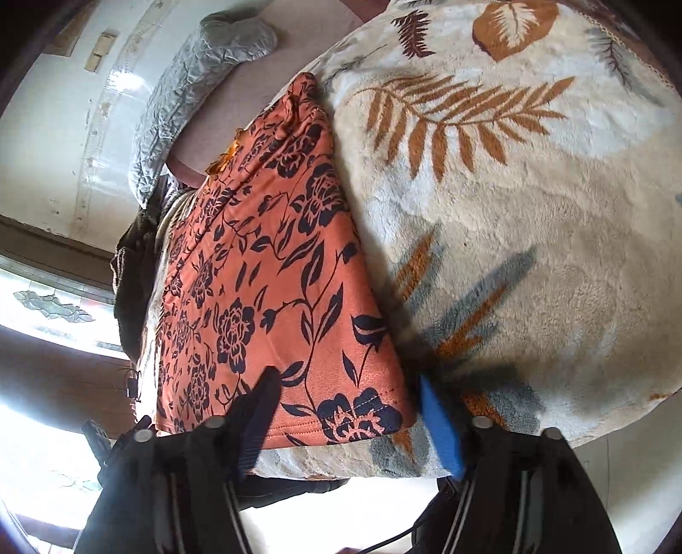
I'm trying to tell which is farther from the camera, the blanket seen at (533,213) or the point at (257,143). The point at (257,143) sits farther back.
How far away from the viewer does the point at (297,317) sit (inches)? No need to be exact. 7 in or so.
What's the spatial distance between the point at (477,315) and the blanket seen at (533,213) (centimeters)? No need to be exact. That's roughly 6 cm.
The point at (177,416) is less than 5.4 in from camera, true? no
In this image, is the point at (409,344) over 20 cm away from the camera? no
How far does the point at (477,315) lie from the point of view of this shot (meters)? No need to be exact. The depth is 0.11 m.
